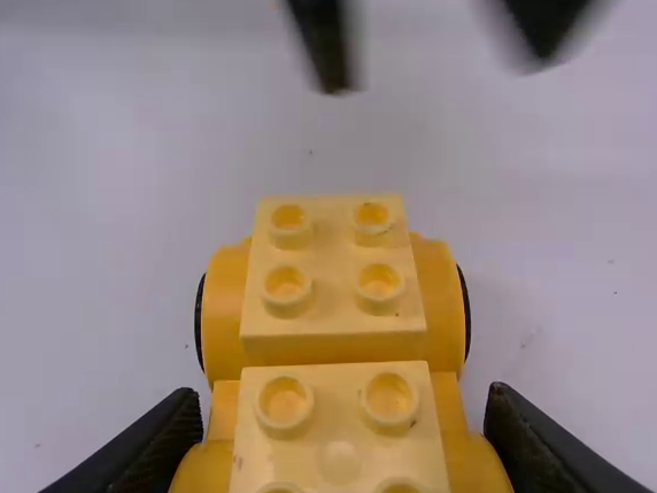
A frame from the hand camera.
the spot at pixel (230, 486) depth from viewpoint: 0.064 meters.
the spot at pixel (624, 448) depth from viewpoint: 0.103 meters.
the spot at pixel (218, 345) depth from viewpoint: 0.084 meters.
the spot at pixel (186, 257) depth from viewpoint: 0.145 meters.
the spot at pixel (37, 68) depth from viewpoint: 0.229 meters.
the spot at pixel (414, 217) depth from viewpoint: 0.153 meters.
